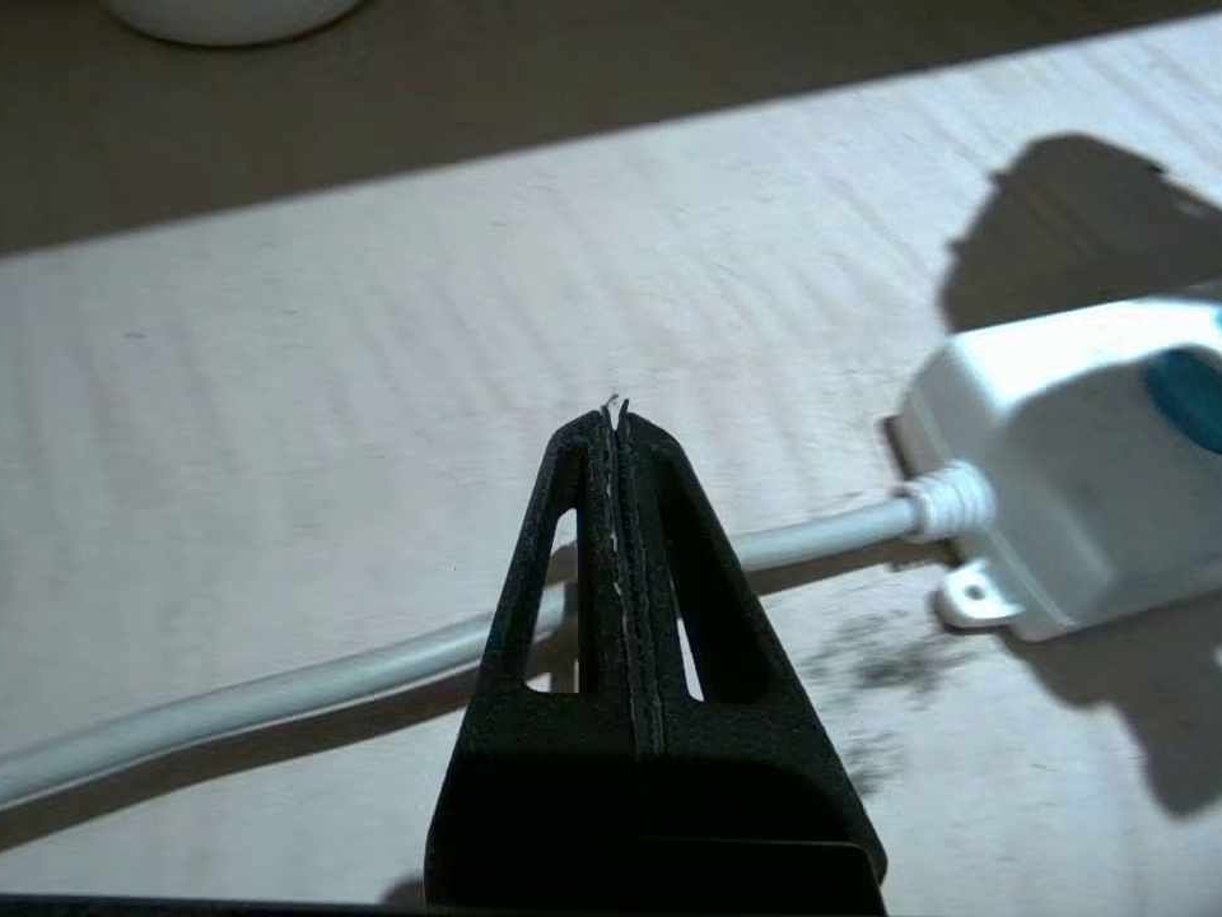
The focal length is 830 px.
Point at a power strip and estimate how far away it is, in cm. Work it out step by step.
Position in the image: (1144, 415)
Edges: (1114, 303), (1175, 600)
Apparent span = sqrt((1175 - 1114)**2 + (600 - 303)**2) = 303 px
Real span ~ 6.0 cm
Depth = focal length * real span / apparent span = 830 * 6.0 / 303 = 16.4 cm
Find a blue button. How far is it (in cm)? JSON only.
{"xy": [1195, 396], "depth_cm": 15.3}
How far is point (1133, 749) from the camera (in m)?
0.15
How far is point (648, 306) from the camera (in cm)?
20.7
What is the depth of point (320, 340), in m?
0.20
